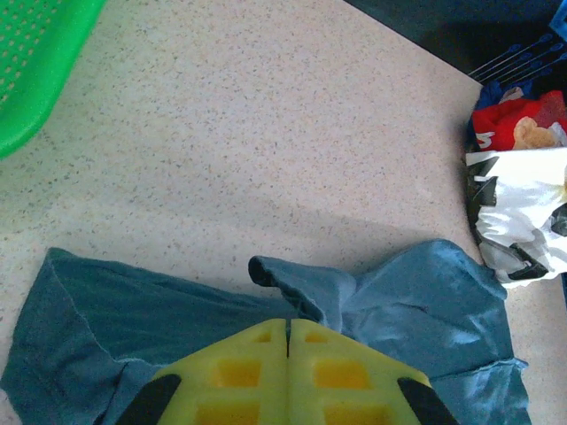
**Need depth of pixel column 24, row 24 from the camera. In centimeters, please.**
28.4 cm from the camera.

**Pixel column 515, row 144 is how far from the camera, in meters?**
About 0.522 m from the camera.

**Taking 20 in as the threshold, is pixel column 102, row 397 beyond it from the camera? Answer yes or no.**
No.

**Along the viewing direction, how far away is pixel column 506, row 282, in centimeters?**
Around 54.8 cm.

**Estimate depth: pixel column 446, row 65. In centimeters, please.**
It's 62.4 cm away.

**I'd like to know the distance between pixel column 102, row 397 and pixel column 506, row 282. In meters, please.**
About 0.575 m, straight-line.

